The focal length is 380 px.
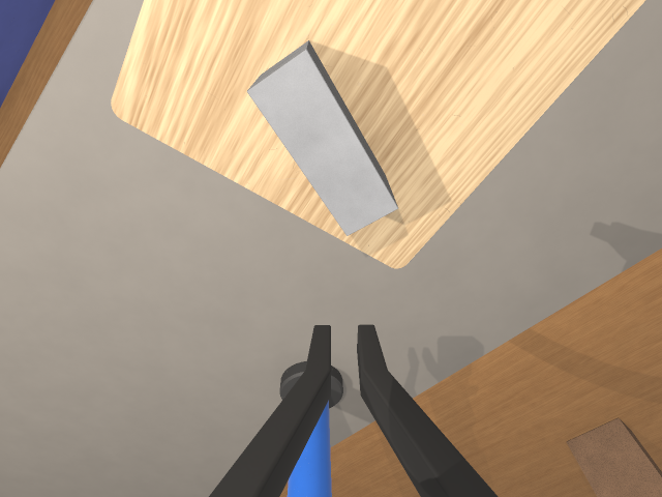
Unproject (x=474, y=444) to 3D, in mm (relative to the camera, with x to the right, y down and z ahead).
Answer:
(713, 975, 1900)

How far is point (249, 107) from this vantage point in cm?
34.7

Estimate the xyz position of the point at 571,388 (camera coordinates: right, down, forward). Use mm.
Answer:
(1060, 618, 1684)

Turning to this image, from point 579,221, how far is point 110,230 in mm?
513

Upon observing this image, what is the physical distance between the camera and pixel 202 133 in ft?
1.18

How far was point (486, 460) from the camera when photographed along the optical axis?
1981 millimetres

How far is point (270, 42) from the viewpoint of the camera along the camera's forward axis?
320 millimetres

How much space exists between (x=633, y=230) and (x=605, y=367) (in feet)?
5.01

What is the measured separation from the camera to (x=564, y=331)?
149.3cm

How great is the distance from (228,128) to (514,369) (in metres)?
1.64

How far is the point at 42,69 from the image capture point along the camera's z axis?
0.95m

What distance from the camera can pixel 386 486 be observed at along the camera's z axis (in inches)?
82.52

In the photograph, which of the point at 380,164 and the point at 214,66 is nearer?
the point at 214,66

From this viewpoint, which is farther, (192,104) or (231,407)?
(231,407)

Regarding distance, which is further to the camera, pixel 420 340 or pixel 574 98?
pixel 420 340

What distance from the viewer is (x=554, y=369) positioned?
1610 millimetres

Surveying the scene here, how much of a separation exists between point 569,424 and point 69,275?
7.075ft
